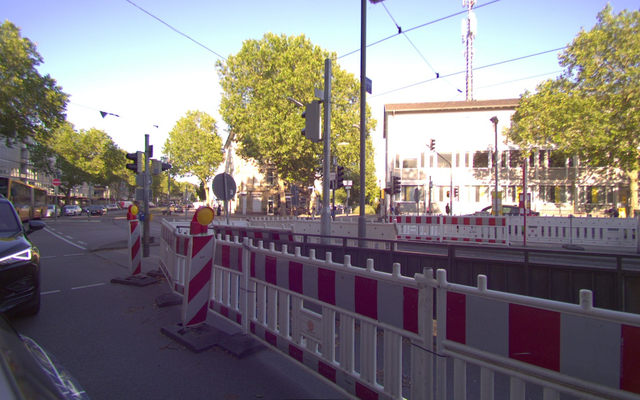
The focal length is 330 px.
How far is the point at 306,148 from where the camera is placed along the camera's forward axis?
35.8 m

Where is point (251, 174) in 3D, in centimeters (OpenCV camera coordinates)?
(-1025, -375, 5372)

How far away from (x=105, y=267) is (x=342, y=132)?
39229 mm

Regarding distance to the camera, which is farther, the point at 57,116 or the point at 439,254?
the point at 57,116

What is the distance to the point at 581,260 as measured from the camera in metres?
9.14

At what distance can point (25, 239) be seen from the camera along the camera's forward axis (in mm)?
4448

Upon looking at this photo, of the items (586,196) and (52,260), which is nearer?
(52,260)

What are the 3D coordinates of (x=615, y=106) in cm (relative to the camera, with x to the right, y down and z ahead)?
(2535, -755, 2804)

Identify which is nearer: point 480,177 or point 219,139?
point 480,177

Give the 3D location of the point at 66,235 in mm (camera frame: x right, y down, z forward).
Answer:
(-12464, 1767, 16694)

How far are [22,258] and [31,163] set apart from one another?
241 feet

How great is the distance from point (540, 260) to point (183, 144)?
5819 centimetres

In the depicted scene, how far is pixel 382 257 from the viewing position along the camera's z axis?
991 cm

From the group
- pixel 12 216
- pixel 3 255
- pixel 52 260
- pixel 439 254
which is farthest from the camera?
pixel 439 254

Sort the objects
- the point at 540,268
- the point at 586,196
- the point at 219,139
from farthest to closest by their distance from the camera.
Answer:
the point at 219,139 > the point at 586,196 > the point at 540,268

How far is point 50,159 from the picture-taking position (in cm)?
6452

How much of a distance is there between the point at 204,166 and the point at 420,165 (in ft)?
130

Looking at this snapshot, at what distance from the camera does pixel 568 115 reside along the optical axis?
2487 cm

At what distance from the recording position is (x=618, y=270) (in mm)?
7905

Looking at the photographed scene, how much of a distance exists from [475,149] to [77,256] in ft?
121

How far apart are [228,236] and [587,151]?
35.8m

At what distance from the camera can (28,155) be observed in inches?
2568

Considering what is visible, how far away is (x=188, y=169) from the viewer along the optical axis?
2445 inches
